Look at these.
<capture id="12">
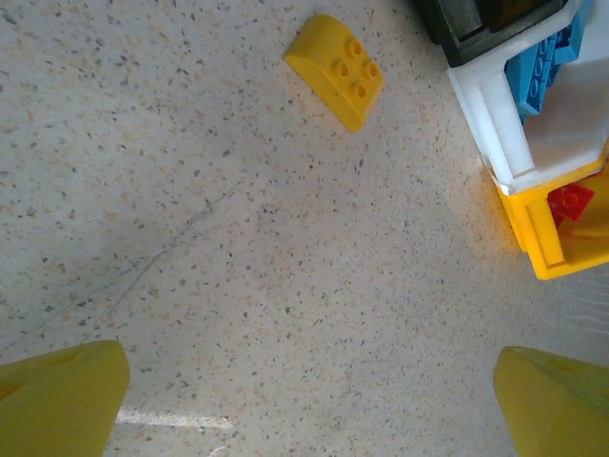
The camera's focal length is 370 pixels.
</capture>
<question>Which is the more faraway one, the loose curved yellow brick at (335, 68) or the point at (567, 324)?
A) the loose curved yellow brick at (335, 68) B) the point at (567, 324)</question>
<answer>B)</answer>
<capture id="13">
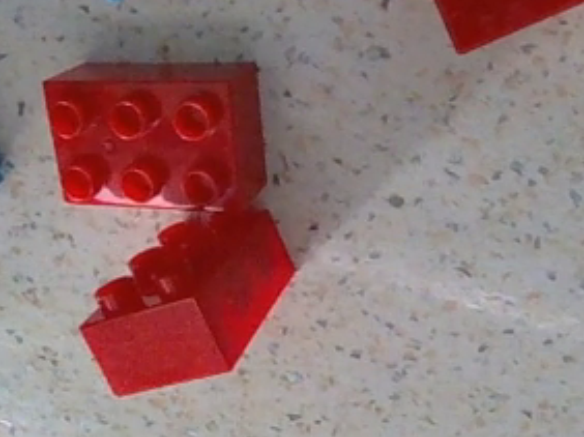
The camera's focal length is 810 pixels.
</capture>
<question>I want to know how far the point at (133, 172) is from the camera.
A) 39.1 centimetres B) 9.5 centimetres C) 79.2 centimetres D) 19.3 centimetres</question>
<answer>D)</answer>
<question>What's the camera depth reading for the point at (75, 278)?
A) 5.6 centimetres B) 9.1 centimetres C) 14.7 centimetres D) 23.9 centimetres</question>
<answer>D)</answer>
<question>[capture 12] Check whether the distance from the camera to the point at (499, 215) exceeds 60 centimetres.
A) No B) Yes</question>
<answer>A)</answer>
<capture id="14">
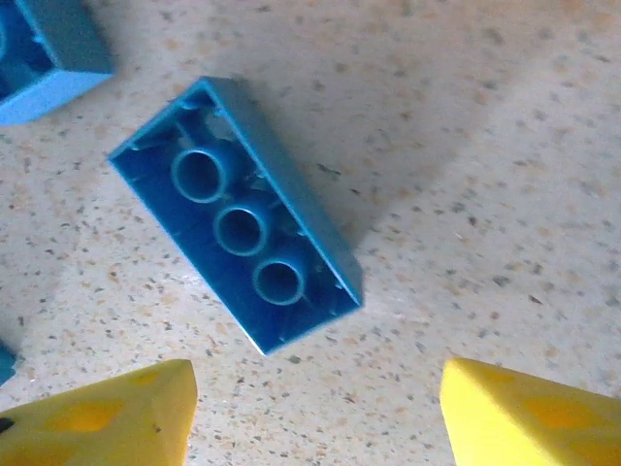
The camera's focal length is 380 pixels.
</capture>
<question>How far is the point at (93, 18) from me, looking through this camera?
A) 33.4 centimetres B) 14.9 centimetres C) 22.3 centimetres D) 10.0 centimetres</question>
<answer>D)</answer>
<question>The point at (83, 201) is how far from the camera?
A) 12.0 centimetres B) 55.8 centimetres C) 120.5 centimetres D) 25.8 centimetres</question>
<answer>A)</answer>
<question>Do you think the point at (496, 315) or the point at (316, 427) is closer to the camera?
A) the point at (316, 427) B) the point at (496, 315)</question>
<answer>B)</answer>
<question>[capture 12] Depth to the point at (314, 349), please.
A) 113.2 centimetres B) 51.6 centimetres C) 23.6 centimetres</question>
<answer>C)</answer>
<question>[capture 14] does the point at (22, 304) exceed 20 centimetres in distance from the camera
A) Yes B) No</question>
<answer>B)</answer>
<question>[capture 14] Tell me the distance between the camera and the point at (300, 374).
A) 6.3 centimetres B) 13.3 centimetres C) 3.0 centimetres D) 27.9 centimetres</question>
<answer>B)</answer>
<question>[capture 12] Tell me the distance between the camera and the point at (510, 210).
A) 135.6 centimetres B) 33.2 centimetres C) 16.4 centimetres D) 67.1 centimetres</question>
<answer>B)</answer>
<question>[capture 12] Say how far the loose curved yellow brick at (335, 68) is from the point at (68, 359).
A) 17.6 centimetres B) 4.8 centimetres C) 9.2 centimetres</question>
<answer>A)</answer>
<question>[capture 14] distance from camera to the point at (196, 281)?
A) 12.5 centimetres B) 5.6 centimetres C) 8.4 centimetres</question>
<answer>A)</answer>
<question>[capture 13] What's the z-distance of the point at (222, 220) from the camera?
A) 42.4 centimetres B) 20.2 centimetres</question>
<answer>B)</answer>
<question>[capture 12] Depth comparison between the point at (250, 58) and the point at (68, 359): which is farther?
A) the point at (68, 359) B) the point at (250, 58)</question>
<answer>B)</answer>
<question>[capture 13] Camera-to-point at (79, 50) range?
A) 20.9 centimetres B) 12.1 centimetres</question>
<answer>A)</answer>
